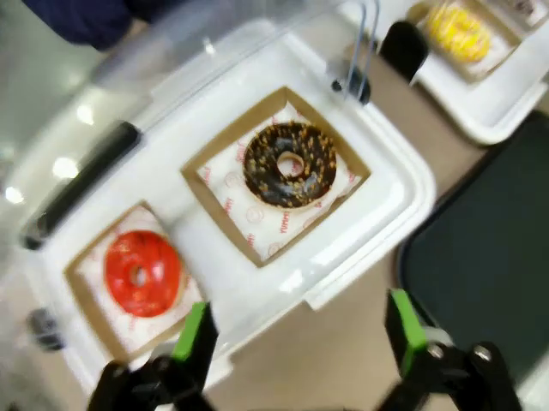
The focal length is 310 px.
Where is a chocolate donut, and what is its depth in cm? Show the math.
Location: (298, 140)
Edges: (244, 164), (335, 164)
Span in the image = 335 - 244 = 91 px
Physical span ≈ 8.9 cm
Depth = focal length · physical span / span in the image = 310 · 8.9 / 91 = 30.3 cm
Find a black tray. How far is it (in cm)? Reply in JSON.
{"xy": [473, 265], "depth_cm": 29.7}
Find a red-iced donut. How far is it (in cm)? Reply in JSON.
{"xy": [141, 261], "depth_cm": 28.7}
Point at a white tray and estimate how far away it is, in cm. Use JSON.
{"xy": [250, 297], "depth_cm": 31.1}
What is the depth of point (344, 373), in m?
0.294
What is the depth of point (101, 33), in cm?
33.7
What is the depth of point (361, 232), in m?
0.310
